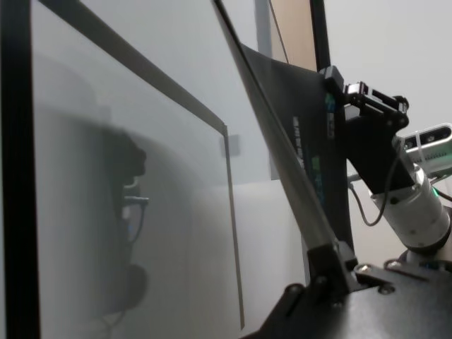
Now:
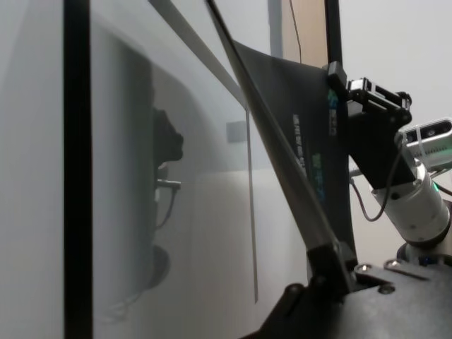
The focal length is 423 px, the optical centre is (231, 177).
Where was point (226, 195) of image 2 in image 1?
[201, 211]
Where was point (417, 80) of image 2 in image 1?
[404, 90]
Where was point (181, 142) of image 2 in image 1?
[143, 157]
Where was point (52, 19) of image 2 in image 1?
out of view
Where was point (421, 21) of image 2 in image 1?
[405, 32]
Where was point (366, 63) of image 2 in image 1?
[352, 75]
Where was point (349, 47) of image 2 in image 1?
[336, 59]
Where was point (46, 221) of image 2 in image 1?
out of view
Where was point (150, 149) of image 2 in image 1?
[107, 167]
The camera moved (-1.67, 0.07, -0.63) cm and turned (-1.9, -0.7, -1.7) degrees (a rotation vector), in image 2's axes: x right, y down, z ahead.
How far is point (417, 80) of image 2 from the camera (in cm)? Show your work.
In image 1: (404, 90)
Lens distortion: small
Without the rotation = (404, 90) rotated by (1.9, 0.7, 1.7) degrees = (414, 80)
Parallax in x = 414 - 417 = -3 px, too small to triangulate
Depth by eye ~ 166.4 cm
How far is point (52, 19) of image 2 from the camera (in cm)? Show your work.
In image 1: out of view, so can't triangulate
Depth by eye ~ 14.4 cm
